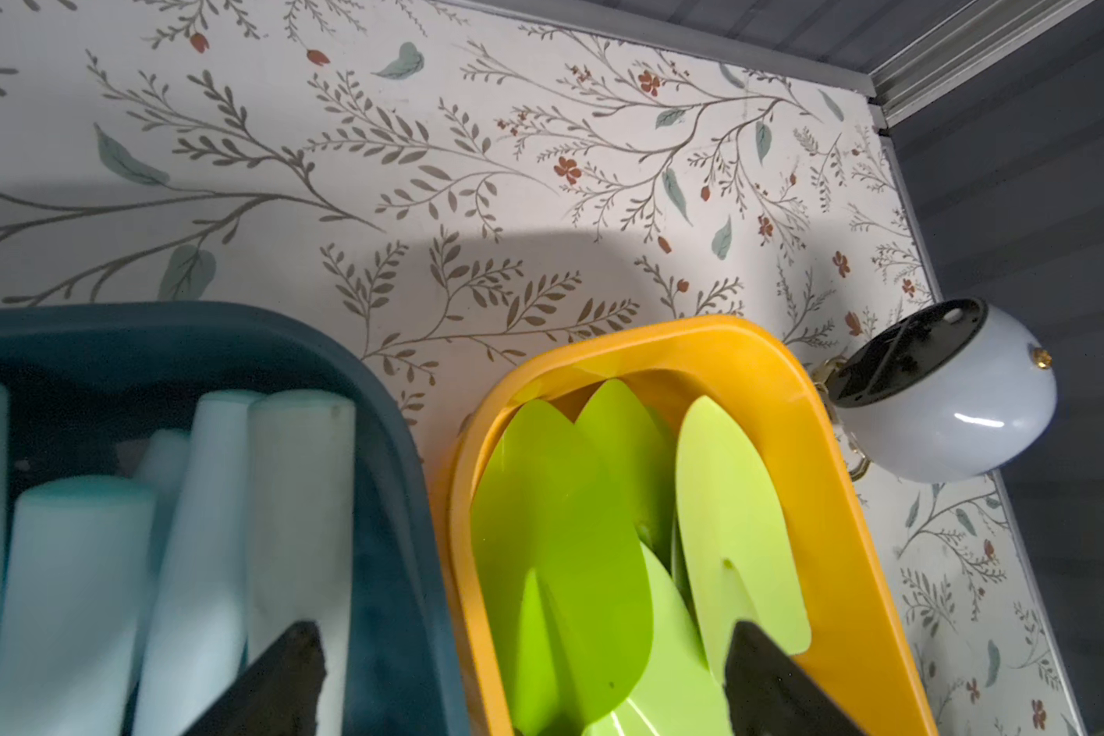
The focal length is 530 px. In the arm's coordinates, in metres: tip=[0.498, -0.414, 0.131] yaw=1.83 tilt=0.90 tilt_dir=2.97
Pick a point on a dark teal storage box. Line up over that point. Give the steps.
Dark teal storage box: pixel (108, 371)
Going straight down, the gripper lands at: (445, 617)
Error right in the picture ~ -0.082 m
Error up in the picture ~ 0.056 m
Picture right, in the arm's axes = (cos(yaw), sin(yaw)) = (cos(1.83), sin(1.83)) = (-0.256, 0.967)
Picture up, in the arm's axes = (-sin(yaw), cos(yaw)) = (-0.967, -0.256)
Move = error right * picture right + error up * picture up = -0.082 * (-0.256, 0.967) + 0.056 * (-0.967, -0.256) = (-0.033, -0.094) m
Target = tip + move = (0.498, -0.414) + (-0.033, -0.094) = (0.465, -0.508) m
Distance to move = sqrt((-0.033)**2 + (-0.094)**2) = 0.100 m
Already lined up (within 0.02 m)? 0.100 >= 0.02, so no
